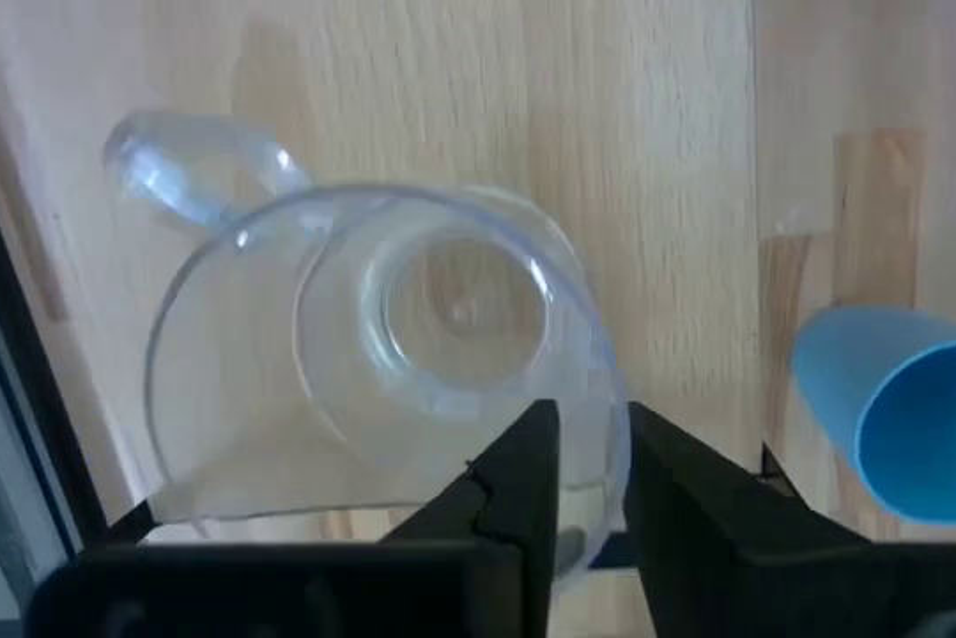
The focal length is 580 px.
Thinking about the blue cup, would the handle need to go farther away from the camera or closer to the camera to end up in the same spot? farther
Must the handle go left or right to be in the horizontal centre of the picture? right
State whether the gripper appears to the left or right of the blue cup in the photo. left
